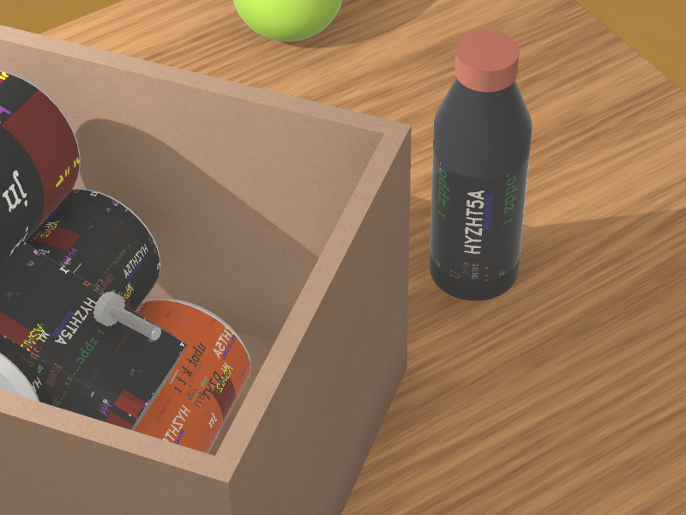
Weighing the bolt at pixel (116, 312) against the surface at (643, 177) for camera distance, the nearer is the bolt at pixel (116, 312).
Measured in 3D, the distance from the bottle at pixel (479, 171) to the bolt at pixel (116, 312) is 0.20 meters.
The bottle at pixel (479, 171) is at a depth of 0.79 meters.
